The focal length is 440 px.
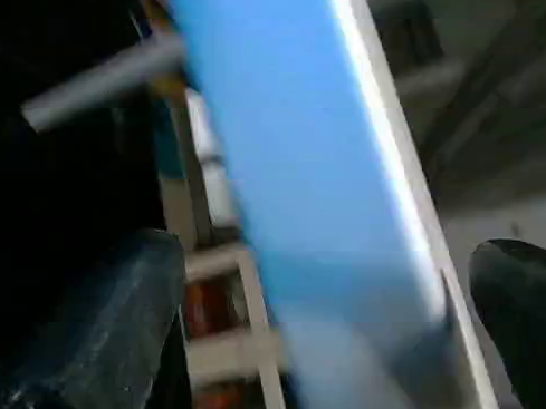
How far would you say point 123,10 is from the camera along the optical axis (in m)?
0.822

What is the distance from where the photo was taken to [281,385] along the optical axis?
4.728ft

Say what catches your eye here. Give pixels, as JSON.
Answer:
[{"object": "pale blue-white bar", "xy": [308, 171]}]

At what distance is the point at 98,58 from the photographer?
2.321ft

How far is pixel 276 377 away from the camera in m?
1.448
